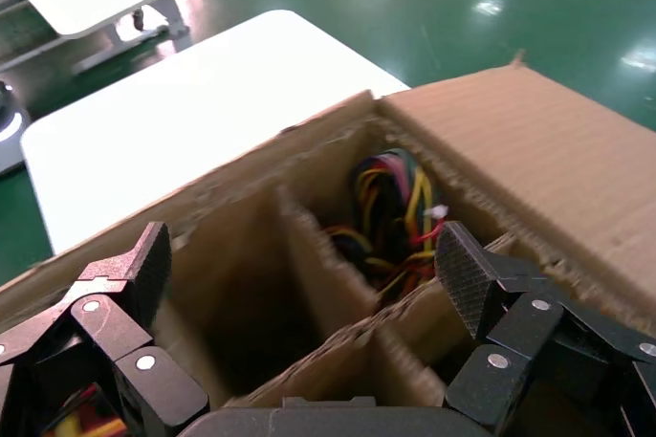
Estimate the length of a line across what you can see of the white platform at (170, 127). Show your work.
Actual size ≈ 59.7 cm
Opposite edges: (35, 192), (344, 46)
Apparent size = √((344 - 35)² + (192 - 46)²) = 342 px
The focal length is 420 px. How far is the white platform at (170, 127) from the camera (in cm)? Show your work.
Distance = focal length × actual size / apparent size = 420 × 59.7 / 342 = 73.3 cm
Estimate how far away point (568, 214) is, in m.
0.189
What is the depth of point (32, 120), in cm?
183.0
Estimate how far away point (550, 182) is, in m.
0.205
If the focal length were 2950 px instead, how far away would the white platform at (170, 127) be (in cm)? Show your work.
Distance = focal length × actual size / apparent size = 2950 × 59.7 / 342 = 515.0 cm
